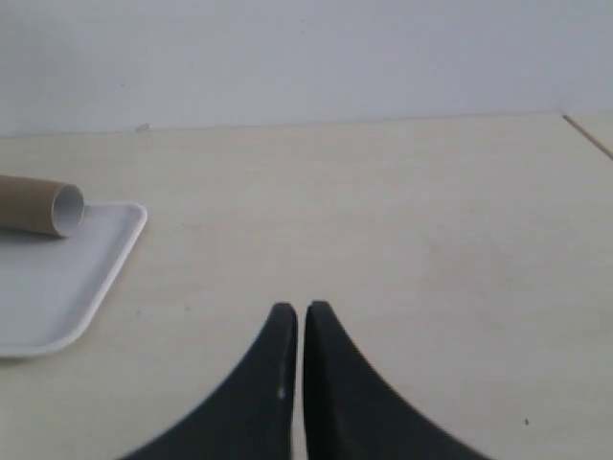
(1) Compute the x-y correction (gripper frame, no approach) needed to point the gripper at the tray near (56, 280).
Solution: Left 8.5 inches, down 5.2 inches
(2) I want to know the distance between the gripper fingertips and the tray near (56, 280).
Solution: Approximately 14.6 inches
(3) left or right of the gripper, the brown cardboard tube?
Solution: Left
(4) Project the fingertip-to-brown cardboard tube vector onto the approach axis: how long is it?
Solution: Approximately 12.7 inches
